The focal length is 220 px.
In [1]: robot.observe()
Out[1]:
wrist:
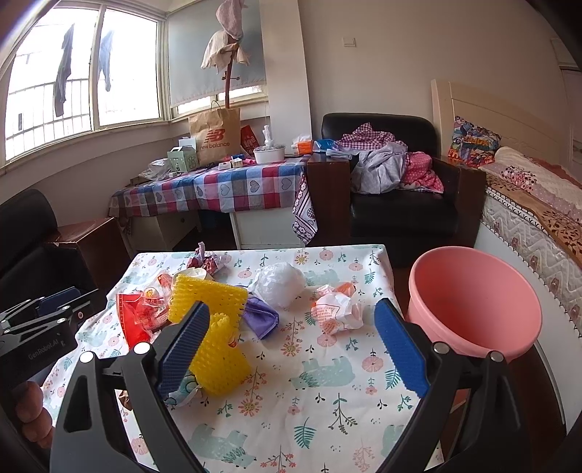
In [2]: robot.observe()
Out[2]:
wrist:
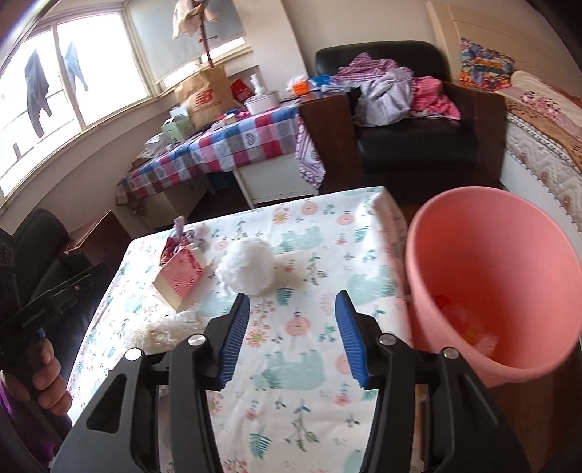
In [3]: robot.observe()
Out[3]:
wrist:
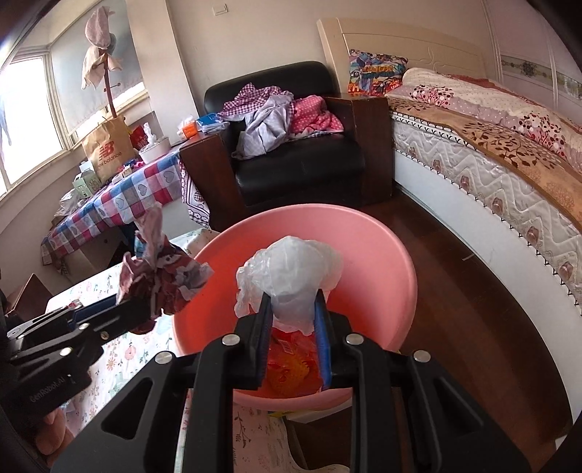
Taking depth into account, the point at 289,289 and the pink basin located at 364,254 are 15.8 cm apart.
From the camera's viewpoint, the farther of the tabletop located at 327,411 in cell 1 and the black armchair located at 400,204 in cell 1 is the black armchair.
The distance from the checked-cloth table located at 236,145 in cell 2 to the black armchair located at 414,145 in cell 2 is 74.6 cm.
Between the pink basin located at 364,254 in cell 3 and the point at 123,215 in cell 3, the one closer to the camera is the pink basin located at 364,254 in cell 3.
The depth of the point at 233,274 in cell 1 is 36.8 cm.
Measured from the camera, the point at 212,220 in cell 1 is 168.0 cm away.
